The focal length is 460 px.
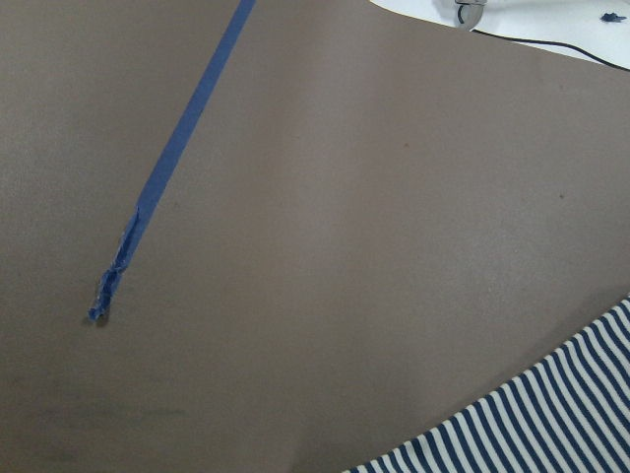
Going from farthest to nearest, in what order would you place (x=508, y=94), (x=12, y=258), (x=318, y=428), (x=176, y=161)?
(x=508, y=94) > (x=176, y=161) > (x=12, y=258) > (x=318, y=428)

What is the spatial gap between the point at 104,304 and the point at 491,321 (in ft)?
0.57

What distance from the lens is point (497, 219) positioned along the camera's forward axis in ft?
0.80

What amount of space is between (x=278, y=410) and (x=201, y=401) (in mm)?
31

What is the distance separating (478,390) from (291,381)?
0.08 metres

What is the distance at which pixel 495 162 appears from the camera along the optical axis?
10.34 inches

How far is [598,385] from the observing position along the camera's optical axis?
20.1 cm

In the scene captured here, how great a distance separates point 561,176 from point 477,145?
50mm

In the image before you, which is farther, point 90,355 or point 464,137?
point 464,137

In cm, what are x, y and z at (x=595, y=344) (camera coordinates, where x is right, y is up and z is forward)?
(12.8, -4.8, 20.9)

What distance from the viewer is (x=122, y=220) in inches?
8.68

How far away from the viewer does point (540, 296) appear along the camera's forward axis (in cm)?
22.4

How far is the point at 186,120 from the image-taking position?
254 millimetres

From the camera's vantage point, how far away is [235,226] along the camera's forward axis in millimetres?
225

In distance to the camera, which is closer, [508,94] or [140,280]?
[140,280]

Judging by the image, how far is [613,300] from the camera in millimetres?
227

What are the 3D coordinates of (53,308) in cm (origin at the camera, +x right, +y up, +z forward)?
(-11.3, -3.0, 19.7)

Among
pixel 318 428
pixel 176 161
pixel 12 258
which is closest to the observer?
pixel 318 428

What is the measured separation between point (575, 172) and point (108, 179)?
0.843 feet

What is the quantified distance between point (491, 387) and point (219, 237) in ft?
0.46

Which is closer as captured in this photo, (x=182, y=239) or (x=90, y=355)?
(x=90, y=355)

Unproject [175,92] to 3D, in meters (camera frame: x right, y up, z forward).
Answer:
(-0.081, 0.085, 0.264)

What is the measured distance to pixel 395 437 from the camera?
0.608 ft
